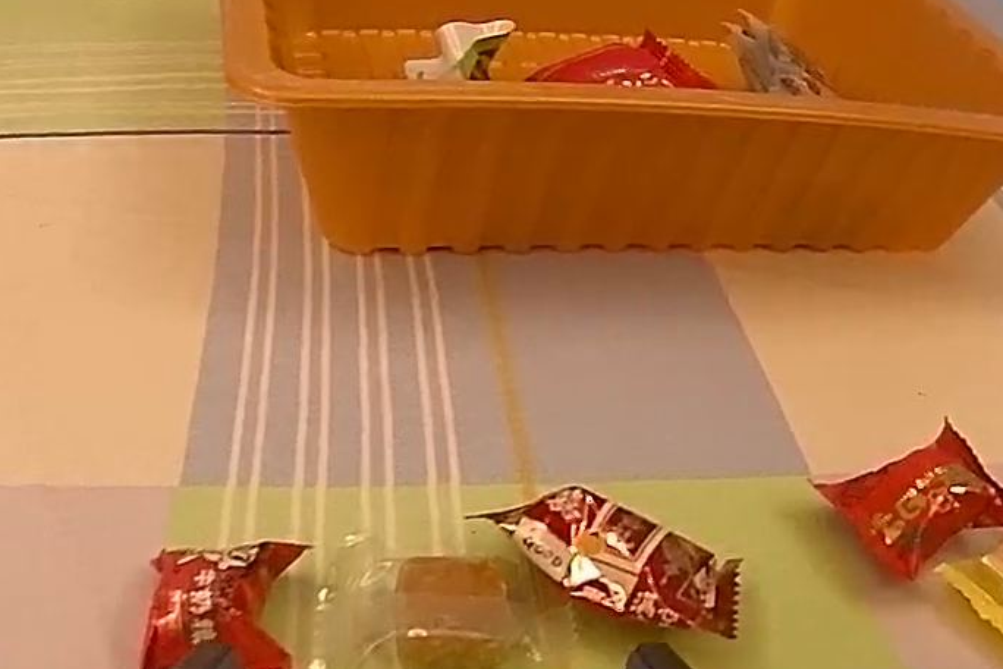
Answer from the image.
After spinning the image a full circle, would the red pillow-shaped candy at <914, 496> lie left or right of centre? Right.
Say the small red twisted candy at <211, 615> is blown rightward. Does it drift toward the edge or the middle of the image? The middle.
